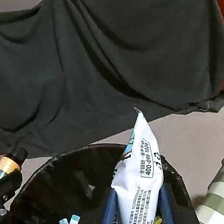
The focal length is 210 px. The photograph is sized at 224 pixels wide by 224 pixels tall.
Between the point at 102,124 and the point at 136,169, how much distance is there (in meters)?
1.091

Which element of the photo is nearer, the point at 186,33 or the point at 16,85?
the point at 186,33

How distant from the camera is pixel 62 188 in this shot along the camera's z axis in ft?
0.980

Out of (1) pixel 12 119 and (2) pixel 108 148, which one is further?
(1) pixel 12 119

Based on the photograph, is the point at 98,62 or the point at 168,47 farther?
the point at 98,62

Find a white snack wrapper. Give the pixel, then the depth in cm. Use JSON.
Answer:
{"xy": [138, 199], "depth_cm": 10.8}

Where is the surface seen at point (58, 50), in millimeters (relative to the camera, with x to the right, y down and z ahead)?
(-368, -421, 1337)

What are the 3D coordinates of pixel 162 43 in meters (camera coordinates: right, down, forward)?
(0.280, -0.399, 1.130)

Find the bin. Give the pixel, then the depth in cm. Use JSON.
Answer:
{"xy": [46, 185], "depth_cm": 28.4}

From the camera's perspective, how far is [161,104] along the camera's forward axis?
1.240 metres

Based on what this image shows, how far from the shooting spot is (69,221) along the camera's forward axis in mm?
294

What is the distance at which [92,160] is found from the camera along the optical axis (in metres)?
0.307

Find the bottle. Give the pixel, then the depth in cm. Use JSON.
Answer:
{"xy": [12, 163], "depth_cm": 17.7}

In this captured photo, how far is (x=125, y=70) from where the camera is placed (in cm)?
127.9

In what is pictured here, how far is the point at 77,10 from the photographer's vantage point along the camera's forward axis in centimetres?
123.7

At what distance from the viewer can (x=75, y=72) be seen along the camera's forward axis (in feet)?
4.445

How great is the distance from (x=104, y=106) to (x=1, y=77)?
0.709 metres

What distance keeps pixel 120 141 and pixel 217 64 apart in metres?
0.694

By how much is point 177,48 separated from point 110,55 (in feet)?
1.341

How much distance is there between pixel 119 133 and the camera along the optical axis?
44.51 inches
